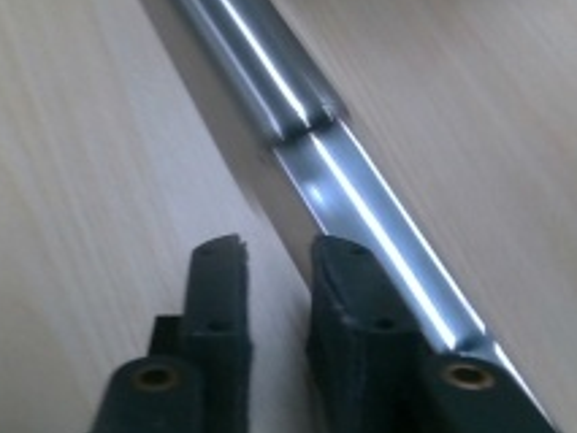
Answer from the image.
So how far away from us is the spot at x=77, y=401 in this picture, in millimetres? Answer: 103 millimetres.
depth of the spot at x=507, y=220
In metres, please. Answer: 0.128 metres.
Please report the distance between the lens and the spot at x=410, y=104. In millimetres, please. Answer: 141 millimetres.
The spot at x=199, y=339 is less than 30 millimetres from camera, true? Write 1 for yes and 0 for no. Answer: 0
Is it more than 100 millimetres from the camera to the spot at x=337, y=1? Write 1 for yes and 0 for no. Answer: 1
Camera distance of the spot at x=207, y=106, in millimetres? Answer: 123 millimetres.
